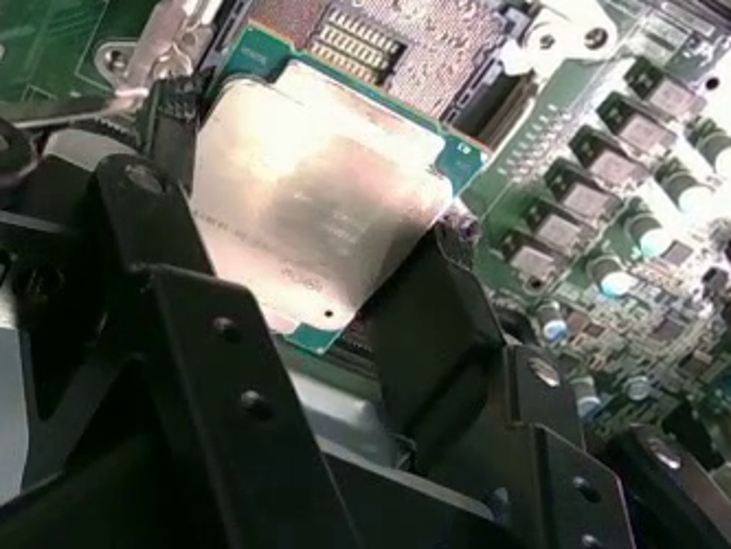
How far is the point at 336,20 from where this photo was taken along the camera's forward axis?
19.0 centimetres

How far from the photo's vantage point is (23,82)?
0.630 ft

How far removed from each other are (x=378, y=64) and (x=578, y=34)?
45 mm

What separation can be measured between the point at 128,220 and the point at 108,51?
0.105 m

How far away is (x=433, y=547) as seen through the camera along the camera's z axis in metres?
0.088

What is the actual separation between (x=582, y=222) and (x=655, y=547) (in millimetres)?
130

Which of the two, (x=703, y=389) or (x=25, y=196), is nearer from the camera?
(x=25, y=196)

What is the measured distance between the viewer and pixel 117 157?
11.4 centimetres

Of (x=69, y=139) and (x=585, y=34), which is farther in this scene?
(x=585, y=34)

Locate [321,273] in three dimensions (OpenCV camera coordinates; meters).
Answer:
(-0.008, 0.000, 0.154)

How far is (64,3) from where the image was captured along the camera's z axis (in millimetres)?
183

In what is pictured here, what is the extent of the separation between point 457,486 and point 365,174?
0.182ft

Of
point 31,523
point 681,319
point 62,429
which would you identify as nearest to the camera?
point 31,523

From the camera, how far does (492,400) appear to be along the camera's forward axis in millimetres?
121

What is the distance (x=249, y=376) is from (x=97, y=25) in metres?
0.132

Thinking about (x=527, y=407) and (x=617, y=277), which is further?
(x=617, y=277)

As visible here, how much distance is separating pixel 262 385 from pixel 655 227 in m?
0.168

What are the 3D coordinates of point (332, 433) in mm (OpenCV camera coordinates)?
(-10, 46, 256)

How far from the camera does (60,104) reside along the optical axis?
0.193m

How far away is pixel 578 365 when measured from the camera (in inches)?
10.37

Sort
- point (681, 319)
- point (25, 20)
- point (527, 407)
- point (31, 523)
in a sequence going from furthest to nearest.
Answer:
point (681, 319) > point (25, 20) > point (527, 407) > point (31, 523)

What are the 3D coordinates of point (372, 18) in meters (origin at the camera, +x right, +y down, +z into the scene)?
(0.001, -0.056, 0.191)

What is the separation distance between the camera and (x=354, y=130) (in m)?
0.140
